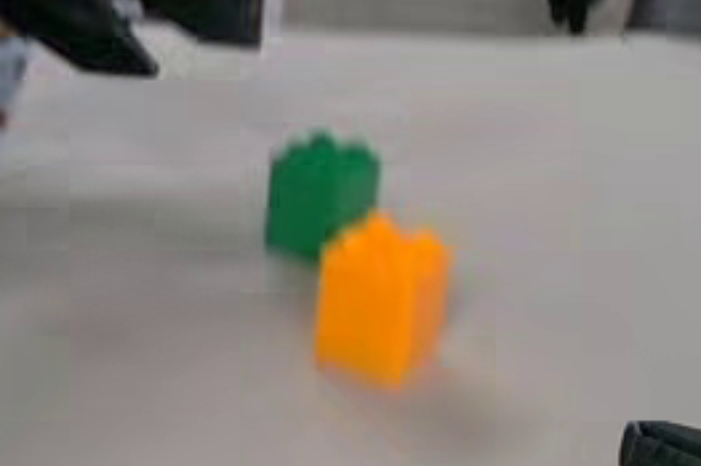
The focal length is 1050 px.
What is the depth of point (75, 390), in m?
0.321
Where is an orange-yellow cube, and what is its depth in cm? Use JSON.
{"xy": [385, 272], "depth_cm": 32.2}
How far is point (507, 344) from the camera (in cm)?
36.1
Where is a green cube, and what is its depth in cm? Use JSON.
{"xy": [326, 179], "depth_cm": 38.9}
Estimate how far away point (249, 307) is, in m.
0.373
